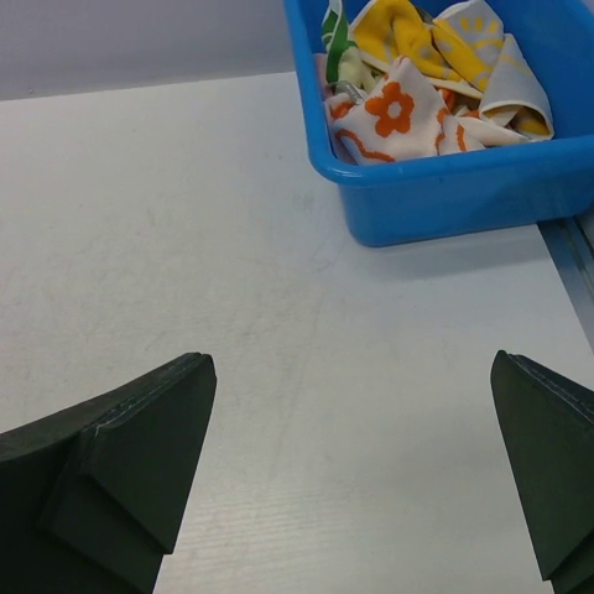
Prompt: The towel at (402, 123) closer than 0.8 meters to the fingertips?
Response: Yes.

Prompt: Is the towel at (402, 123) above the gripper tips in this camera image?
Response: Yes.

